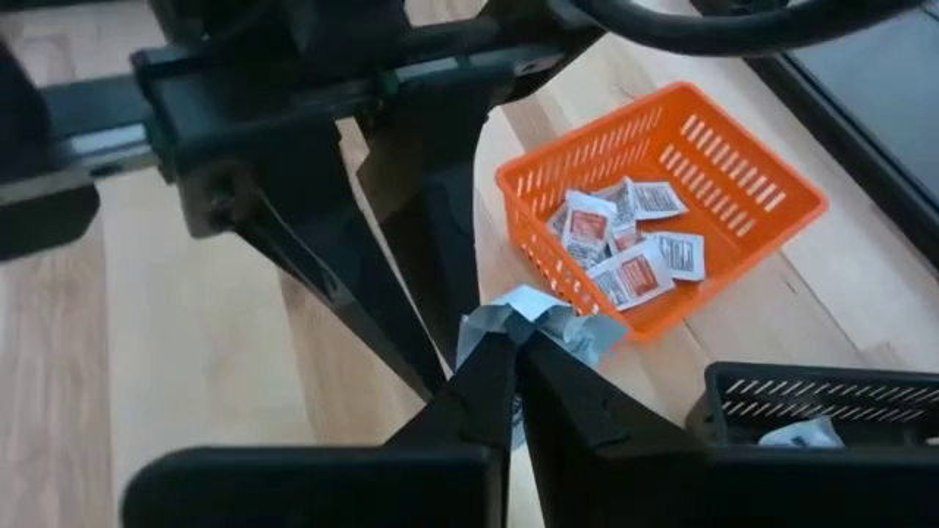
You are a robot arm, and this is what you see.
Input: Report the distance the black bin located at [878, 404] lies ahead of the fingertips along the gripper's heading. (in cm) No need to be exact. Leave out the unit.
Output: 10
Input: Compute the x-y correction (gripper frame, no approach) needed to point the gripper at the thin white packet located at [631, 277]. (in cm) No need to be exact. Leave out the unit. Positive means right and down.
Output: 8, 5
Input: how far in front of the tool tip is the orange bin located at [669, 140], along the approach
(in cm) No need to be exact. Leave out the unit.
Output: 23
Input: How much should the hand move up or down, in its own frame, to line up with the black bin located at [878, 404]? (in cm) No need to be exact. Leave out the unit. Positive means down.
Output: 9
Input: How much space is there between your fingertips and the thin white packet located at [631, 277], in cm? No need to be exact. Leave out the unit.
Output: 19
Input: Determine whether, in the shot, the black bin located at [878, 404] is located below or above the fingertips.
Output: Below.
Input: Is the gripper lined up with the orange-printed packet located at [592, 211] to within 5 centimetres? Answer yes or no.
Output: No.
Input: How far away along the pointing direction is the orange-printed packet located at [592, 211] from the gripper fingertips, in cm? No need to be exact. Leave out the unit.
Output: 19
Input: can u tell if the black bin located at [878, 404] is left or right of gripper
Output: right
